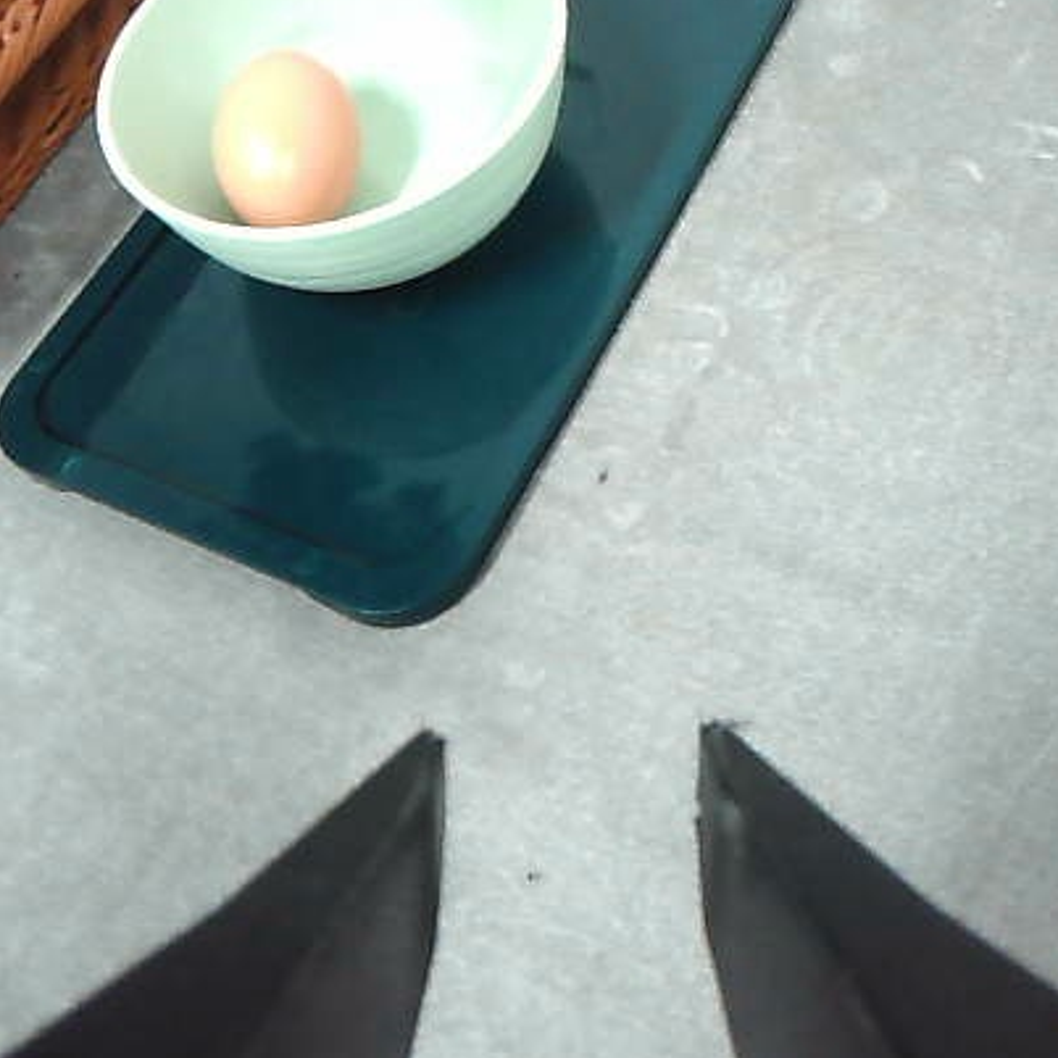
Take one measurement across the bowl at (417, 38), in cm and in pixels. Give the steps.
True span ≈ 12.7 cm
Edges: (98, 89), (561, 89)
Span in the image = 561 - 98 = 463 px
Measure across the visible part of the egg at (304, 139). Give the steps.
True span ≈ 4.3 cm
Edges: (211, 139), (361, 139)
Span in the image = 361 - 211 = 150 px
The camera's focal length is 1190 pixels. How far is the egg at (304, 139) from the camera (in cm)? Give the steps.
Depth = focal length * true span / span in the image = 1190 * 4.3 / 150 = 34.1 cm
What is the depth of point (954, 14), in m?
0.382
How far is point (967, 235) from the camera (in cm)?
34.2
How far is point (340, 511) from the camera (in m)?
0.325
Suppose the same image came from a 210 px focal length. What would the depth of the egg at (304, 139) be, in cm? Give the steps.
Depth = focal length * true span / span in the image = 210 * 4.3 / 150 = 6.0 cm
